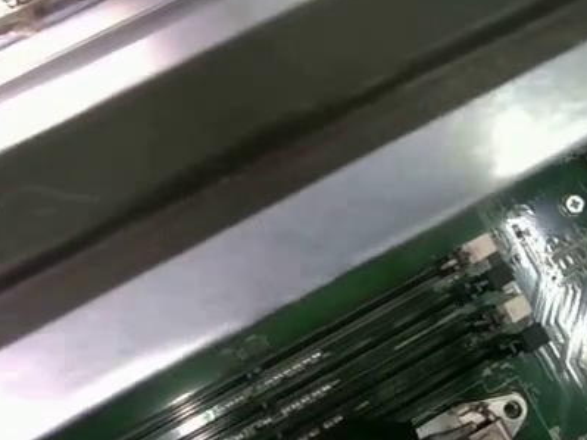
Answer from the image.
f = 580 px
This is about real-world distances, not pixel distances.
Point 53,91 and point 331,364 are 15 cm apart.
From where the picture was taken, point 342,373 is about 18 cm away.
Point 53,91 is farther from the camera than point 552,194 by 4 cm.
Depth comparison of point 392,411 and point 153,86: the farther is point 153,86.
